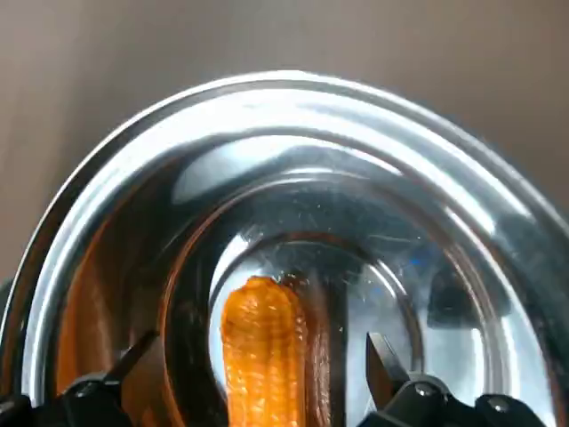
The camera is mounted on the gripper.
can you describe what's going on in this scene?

a shiny round metal bowl or pan sits on a plain brownish-grey surface, with an orange corn cob inside it. the dark fingers of a gripper reach in from the bottom edge, one on either side of the corn.

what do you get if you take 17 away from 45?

45 minus 17 is 28.

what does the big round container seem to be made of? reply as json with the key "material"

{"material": "metal"}

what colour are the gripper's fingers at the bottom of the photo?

mostly black

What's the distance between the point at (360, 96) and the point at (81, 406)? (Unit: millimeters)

Approx. 131 mm

